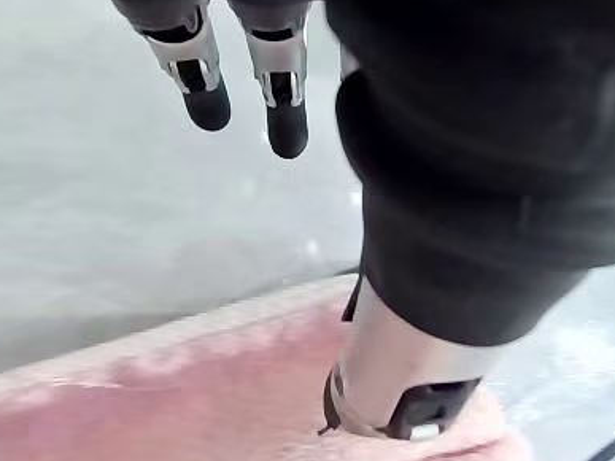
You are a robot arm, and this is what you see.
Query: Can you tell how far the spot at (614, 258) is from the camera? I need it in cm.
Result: 6.1 cm
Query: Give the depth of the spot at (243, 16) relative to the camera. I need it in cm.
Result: 12.0 cm
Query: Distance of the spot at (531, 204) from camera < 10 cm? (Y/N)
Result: Y
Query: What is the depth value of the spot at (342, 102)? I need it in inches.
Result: 2.8 in
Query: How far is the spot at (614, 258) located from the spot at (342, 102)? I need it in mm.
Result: 43 mm
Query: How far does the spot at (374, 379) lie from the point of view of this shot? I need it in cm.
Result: 9.8 cm
